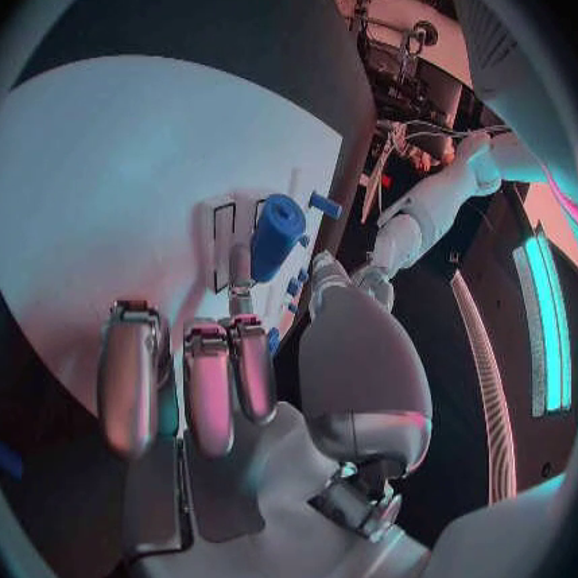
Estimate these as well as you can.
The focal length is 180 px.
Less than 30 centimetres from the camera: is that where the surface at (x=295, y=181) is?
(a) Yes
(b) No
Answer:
a
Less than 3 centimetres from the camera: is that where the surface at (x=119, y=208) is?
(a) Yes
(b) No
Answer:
b
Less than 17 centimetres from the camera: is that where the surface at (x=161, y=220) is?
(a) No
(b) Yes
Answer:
b
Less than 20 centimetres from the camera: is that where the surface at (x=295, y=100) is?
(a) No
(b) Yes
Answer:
b
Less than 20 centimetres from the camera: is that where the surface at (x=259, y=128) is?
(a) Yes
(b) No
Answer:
a
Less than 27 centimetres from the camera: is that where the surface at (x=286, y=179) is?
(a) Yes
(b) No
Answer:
a
